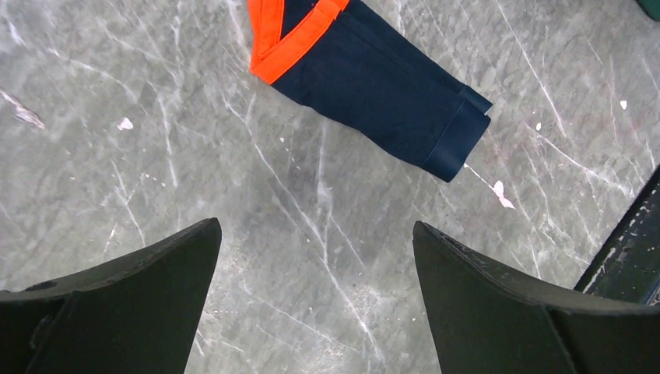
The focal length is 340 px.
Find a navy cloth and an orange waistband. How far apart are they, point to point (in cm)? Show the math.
Navy cloth: pixel (365, 78), depth ≈ 30.4 cm
Orange waistband: pixel (278, 52), depth ≈ 29.3 cm
Gap across the image ≈ 8.0 cm
Depth gap = 30.4 - 29.3 = 1.1 cm
Total distance = sqrt(gap across the image^2 + depth gap^2) = sqrt(8.0^2 + 1.1^2) = 8.1 cm
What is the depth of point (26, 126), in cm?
28.1
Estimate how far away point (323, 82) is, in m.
0.300
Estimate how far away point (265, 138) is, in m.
0.308
